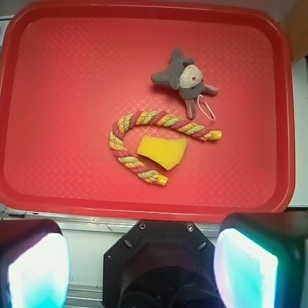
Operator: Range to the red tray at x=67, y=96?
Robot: 30.0 cm
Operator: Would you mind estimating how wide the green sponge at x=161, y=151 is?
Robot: 3.6 cm
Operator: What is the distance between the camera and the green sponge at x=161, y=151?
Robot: 28.2 cm
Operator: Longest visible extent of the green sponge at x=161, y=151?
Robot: 6.0 cm
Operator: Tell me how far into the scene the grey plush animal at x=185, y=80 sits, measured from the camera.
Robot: 27.0 cm
